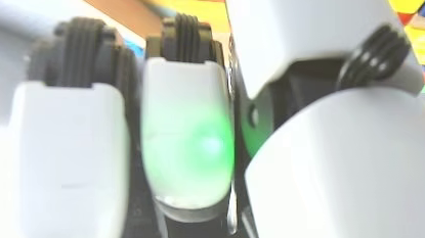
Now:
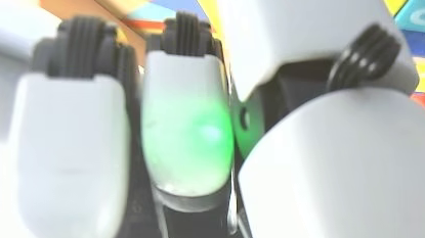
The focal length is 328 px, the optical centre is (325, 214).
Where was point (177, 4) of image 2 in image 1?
out of view
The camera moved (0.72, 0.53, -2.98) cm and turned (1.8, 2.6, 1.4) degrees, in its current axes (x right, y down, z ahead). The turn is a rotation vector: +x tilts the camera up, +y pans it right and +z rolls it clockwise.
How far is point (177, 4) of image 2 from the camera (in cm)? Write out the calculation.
Match in image 1: out of view, so can't triangulate
Depth ~ 20.2 cm
